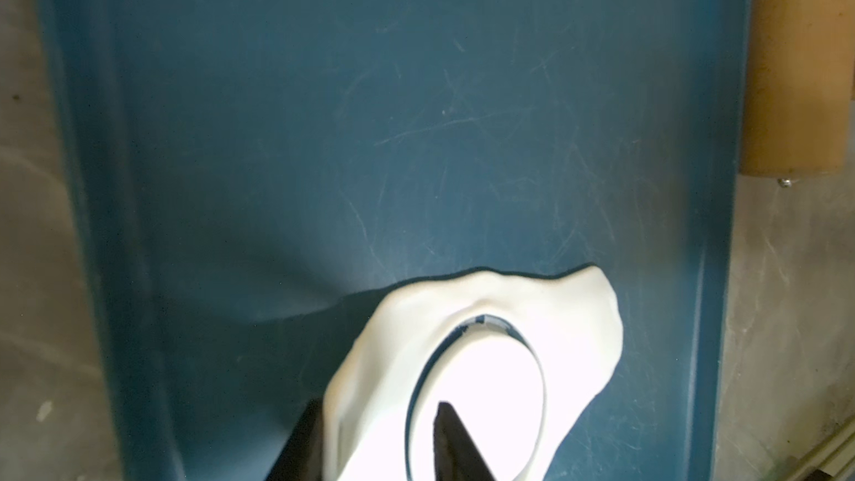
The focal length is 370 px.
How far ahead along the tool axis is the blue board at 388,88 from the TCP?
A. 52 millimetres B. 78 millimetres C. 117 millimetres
A
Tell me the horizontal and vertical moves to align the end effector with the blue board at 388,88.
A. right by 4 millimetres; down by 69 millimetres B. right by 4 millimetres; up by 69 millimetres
B
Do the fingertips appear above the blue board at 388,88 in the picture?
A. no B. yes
A
